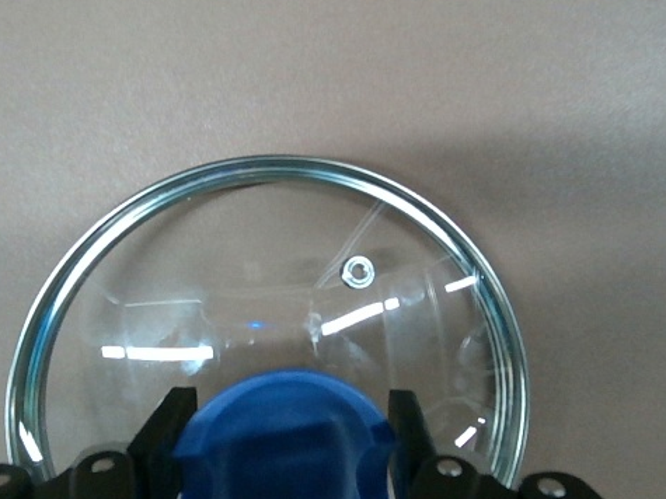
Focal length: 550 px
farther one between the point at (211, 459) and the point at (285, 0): point at (285, 0)
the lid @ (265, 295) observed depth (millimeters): 194
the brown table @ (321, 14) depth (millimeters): 185
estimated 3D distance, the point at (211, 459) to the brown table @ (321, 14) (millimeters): 145
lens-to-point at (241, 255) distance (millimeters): 192
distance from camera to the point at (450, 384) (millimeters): 197
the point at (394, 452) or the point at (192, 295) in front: point at (394, 452)
